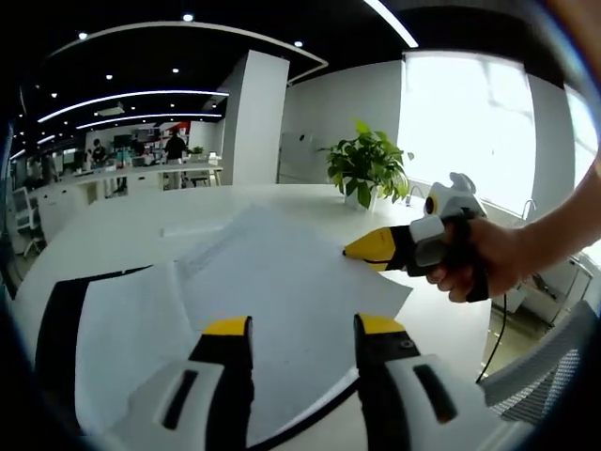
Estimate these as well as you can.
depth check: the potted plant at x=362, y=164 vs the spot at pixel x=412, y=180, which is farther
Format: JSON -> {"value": "spot at pixel x=412, y=180"}
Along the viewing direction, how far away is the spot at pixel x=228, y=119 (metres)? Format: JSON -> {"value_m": 2.6}
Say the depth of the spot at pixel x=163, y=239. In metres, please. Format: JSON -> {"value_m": 0.4}
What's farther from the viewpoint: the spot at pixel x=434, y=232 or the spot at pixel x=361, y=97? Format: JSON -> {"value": "spot at pixel x=361, y=97"}
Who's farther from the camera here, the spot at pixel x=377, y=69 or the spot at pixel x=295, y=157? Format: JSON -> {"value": "spot at pixel x=295, y=157"}
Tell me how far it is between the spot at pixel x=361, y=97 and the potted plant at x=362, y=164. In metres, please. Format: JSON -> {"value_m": 2.5}
